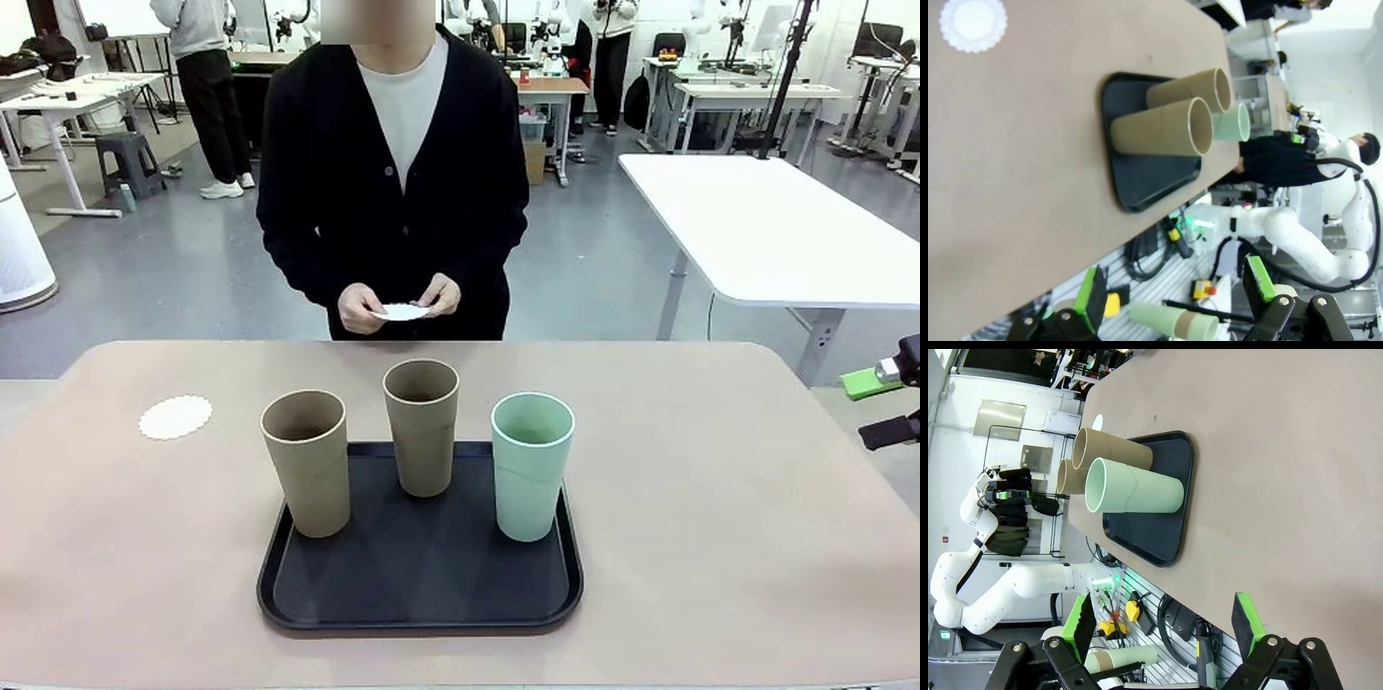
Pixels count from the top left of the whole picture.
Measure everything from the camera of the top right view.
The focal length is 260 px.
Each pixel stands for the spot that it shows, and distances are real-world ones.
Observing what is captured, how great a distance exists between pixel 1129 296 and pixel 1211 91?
0.570m

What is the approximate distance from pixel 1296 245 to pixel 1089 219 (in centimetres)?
69.0

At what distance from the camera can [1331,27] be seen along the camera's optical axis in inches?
102.88

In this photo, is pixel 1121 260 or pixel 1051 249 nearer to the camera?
pixel 1051 249

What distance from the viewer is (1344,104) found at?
3774 mm

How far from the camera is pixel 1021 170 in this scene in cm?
30.7

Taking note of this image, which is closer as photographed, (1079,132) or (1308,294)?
(1079,132)

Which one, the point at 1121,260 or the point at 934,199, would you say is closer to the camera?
the point at 934,199

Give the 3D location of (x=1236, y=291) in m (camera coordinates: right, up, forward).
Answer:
(1.211, -1.732, 3.461)

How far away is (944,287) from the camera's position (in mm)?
207

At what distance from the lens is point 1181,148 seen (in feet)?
1.212

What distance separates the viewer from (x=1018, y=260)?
0.296m

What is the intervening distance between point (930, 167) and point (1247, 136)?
601 mm

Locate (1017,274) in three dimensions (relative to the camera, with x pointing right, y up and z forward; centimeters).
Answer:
(-18.0, -13.1, 29.3)

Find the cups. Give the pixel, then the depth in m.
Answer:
(1163, 128), 0.368 m

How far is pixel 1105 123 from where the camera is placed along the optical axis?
0.422 m

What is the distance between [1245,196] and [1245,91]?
2.706 m

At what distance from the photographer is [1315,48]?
11.336 ft
